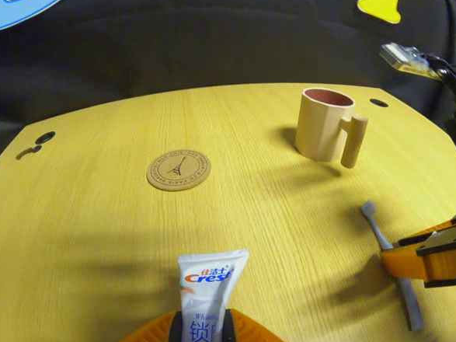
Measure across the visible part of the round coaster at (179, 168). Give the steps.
Real size ≈ 8.9 cm
Edges: (147, 170), (209, 170)
Size in pixels = 209 - 147 = 62 px
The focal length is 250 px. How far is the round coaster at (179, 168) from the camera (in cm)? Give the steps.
Depth = focal length * real size / size in pixels = 250 * 8.9 / 62 = 35.9 cm
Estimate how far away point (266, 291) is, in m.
0.214
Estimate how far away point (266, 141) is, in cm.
38.6
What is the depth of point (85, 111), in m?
0.539
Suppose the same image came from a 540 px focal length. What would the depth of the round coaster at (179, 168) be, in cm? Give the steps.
Depth = focal length * real size / size in pixels = 540 * 8.9 / 62 = 77.5 cm
